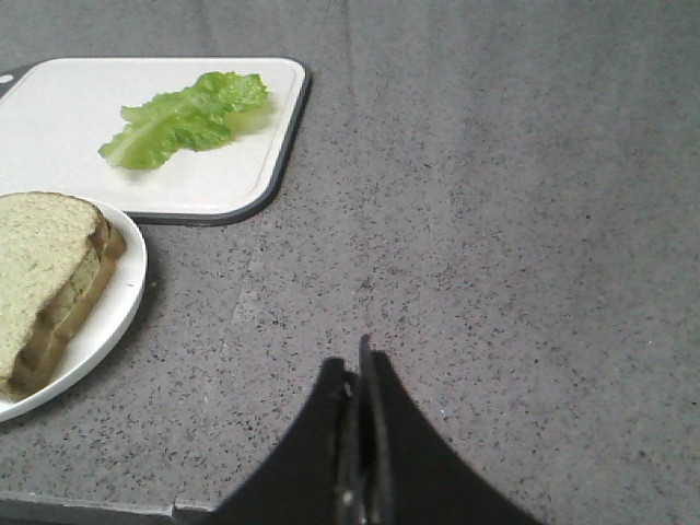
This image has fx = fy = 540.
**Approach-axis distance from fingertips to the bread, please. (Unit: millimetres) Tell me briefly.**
About 222 millimeters along the axis.

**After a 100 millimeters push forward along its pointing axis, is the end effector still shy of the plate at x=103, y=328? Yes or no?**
Yes.

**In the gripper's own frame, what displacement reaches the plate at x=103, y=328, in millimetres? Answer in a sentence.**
Go 158 millimeters to the left, 96 millimeters down and 204 millimeters forward.

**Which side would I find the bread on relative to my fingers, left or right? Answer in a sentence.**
That's left.

